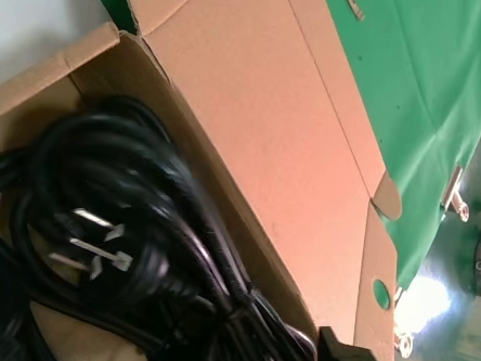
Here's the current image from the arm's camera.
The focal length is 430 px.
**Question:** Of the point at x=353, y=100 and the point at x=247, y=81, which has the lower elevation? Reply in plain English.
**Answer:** The point at x=353, y=100 is lower.

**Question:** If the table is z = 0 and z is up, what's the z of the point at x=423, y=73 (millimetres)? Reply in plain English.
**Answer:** Its height is 0 mm.

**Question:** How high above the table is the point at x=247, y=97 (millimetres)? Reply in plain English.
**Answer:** Its height is 30 mm.

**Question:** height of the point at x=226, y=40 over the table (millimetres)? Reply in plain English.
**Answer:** Its height is 27 mm.

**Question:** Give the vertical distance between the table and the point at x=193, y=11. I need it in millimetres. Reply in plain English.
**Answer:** It's 33 mm up.

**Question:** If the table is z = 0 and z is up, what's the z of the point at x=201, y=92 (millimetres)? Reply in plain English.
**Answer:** It's 41 mm up.

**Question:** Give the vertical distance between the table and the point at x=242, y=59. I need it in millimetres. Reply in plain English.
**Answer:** It's 25 mm up.

